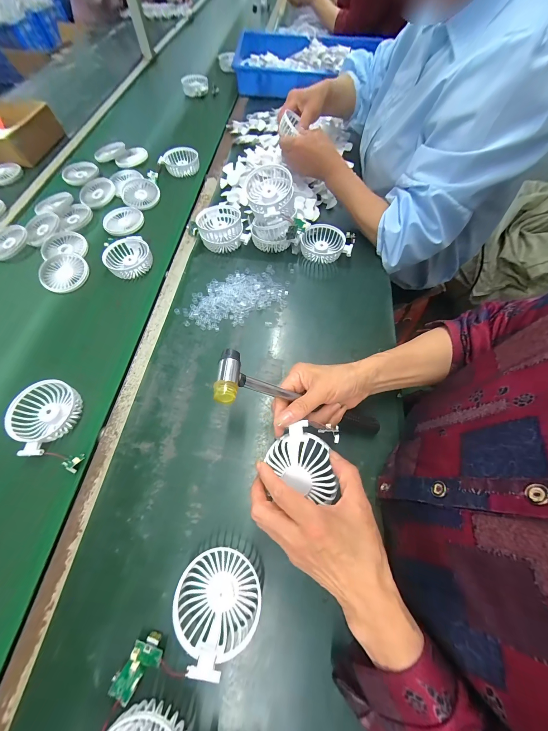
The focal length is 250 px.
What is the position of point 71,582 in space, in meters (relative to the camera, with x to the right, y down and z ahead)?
(-0.234, 0.250, 0.292)

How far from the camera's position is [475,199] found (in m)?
0.416

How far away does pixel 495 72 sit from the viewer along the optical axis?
332mm

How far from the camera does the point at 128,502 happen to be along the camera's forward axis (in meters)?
0.325

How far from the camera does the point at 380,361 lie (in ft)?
1.065

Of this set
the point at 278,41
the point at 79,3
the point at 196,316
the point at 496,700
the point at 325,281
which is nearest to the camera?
the point at 496,700

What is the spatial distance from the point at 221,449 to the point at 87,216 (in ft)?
2.005

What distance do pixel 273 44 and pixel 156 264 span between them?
1020 millimetres

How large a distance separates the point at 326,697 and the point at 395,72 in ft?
3.280

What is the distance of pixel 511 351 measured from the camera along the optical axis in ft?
0.868

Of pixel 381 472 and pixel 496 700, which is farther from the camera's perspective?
pixel 381 472

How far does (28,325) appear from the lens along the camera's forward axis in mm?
474

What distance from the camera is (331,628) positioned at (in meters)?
0.279

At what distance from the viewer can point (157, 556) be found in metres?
0.303

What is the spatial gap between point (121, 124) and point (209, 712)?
158.6 centimetres

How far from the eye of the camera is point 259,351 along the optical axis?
427 mm

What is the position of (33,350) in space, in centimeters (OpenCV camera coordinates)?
(-45.0, -2.9, 47.4)

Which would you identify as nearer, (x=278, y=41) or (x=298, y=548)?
(x=298, y=548)

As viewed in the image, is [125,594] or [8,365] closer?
[125,594]

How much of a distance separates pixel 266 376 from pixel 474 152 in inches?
17.79

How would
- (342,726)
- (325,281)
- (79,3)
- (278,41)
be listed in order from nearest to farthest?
1. (342,726)
2. (325,281)
3. (278,41)
4. (79,3)

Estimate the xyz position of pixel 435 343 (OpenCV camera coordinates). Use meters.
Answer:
(0.218, -0.030, 0.341)

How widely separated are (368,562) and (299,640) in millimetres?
152
